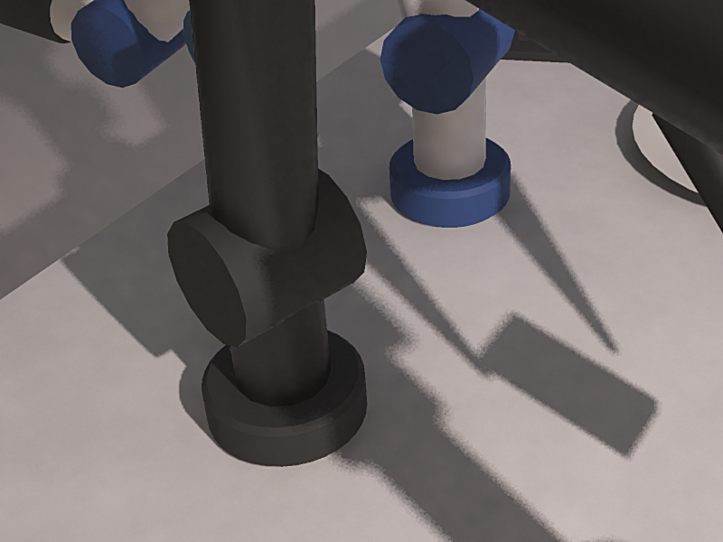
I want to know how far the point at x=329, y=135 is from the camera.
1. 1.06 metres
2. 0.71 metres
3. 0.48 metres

1

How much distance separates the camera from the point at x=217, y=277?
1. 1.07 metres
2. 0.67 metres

2

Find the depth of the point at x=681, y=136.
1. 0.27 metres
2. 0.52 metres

2

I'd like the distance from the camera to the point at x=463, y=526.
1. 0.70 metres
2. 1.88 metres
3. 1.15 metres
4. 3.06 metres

1

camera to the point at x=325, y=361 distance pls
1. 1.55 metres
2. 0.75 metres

2

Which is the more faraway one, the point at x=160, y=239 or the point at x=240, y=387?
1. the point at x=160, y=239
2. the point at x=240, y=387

1

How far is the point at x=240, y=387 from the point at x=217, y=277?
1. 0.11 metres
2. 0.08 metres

1

